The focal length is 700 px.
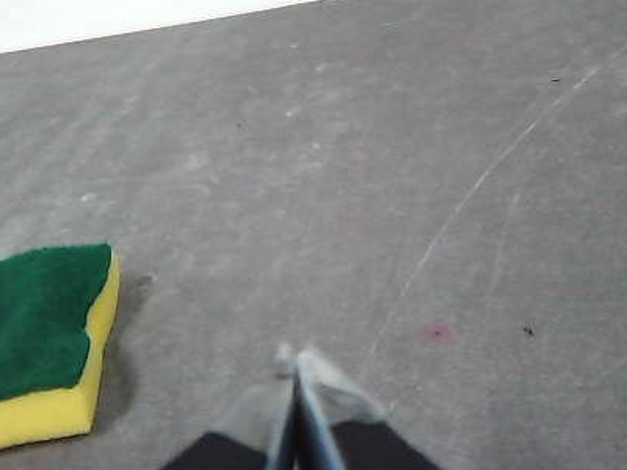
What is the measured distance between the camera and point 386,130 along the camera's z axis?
1.558ft

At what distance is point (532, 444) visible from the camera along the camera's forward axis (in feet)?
0.83

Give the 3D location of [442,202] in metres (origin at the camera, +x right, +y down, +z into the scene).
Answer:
(0.071, -0.018, 0.389)

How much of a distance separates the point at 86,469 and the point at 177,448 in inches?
1.45

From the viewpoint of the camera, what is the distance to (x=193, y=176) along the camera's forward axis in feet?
1.56

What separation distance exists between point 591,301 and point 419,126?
0.654ft

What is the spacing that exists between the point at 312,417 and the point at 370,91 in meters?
0.45

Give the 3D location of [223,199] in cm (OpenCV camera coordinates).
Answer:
(-5.6, -2.2, 44.0)

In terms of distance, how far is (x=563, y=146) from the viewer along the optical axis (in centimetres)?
41.3

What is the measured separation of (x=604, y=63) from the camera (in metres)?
0.49

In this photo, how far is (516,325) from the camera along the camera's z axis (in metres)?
0.30

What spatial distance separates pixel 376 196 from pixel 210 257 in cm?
10.2

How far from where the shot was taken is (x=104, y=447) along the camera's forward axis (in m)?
0.29

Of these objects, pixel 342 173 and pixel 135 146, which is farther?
pixel 135 146

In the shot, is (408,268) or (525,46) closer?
(408,268)

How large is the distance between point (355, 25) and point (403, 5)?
0.06 m

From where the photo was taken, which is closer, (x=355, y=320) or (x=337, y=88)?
(x=355, y=320)

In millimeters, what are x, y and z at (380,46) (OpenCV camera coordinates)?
(57, -163, 609)

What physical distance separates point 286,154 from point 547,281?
212mm

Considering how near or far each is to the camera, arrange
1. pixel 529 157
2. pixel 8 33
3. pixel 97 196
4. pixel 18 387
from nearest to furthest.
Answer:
pixel 18 387 → pixel 529 157 → pixel 97 196 → pixel 8 33

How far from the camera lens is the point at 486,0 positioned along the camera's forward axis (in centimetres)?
65.0

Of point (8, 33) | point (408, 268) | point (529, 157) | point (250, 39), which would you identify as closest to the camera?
point (408, 268)

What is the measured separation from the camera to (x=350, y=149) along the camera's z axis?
46.1cm
